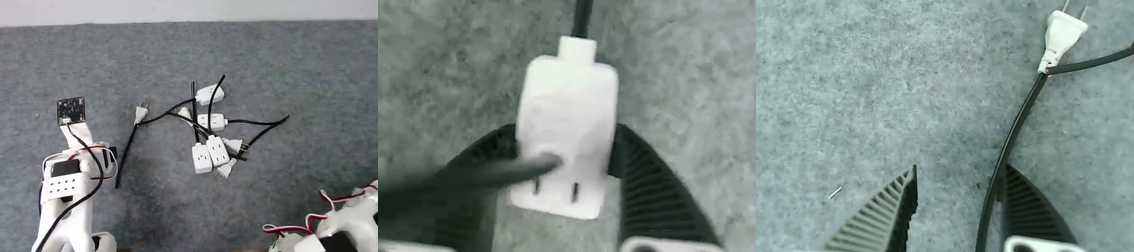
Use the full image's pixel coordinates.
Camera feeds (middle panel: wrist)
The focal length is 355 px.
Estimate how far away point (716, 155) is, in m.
0.15
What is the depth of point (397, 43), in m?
0.12
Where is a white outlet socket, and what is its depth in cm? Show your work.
Position in the image: (568, 99)
Endpoints: (551, 212), (579, 38)
Span in pixels = sqrt((579 - 551)^2 + (212 - 38)^2) = 176 px
Actual span: about 5.8 cm
Distance = focal length * actual span / span in pixels = 355 * 5.8 / 176 = 11.7 cm
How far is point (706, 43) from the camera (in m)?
0.14
